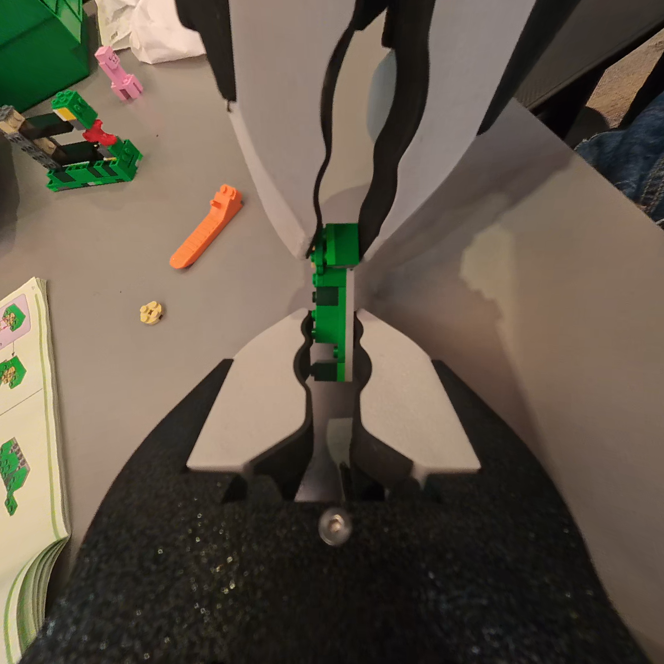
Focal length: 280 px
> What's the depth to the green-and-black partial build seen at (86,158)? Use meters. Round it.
0.25 m
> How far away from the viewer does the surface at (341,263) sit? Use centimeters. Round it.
11 cm
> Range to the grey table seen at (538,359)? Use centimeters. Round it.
13 cm
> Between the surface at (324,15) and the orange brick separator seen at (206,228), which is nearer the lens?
The surface at (324,15)
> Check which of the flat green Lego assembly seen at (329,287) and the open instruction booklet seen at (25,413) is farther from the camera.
The open instruction booklet
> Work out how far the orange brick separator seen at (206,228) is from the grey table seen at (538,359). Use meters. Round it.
0.22 m
